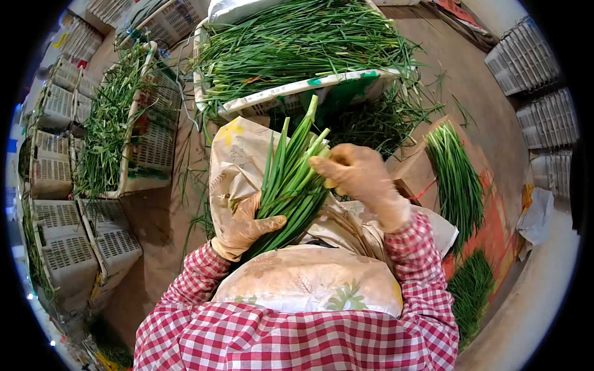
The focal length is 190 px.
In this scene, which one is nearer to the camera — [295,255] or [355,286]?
[355,286]

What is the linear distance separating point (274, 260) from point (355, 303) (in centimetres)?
12.3

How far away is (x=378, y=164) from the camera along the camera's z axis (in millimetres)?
232

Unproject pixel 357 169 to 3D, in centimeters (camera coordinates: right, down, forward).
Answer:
(7.8, -2.2, 23.0)

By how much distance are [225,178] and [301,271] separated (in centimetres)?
23.4

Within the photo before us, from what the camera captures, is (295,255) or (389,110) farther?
(389,110)

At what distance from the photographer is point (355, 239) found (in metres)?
0.357

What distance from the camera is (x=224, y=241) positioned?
287 mm

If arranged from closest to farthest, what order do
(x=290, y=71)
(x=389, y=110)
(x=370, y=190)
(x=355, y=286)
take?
1. (x=355, y=286)
2. (x=370, y=190)
3. (x=290, y=71)
4. (x=389, y=110)

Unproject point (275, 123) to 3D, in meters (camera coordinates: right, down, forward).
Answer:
(-0.063, -0.199, 0.570)

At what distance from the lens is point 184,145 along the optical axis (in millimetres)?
800

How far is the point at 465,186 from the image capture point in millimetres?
425

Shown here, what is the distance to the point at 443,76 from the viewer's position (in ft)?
2.500

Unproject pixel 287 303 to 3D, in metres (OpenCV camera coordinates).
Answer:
(-0.009, 0.128, 0.179)

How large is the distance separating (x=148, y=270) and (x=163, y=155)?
738 mm

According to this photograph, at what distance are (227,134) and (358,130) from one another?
0.523m

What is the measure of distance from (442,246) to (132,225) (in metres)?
1.394

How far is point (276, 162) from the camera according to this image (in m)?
0.292

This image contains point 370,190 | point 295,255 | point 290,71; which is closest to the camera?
point 370,190

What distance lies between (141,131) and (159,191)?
354 millimetres

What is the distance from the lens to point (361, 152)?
23.1 centimetres

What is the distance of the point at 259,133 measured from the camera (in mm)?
393

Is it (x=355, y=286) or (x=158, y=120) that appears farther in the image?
(x=158, y=120)
